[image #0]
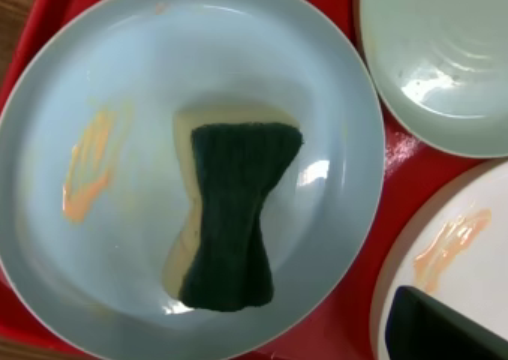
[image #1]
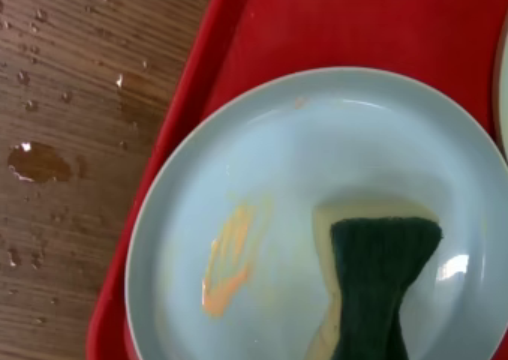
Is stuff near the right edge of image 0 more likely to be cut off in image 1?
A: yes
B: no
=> A: yes
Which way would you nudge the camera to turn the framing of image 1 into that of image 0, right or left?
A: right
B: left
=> A: right
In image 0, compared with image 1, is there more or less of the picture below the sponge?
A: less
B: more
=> B: more
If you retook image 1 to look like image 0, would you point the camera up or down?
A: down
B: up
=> A: down
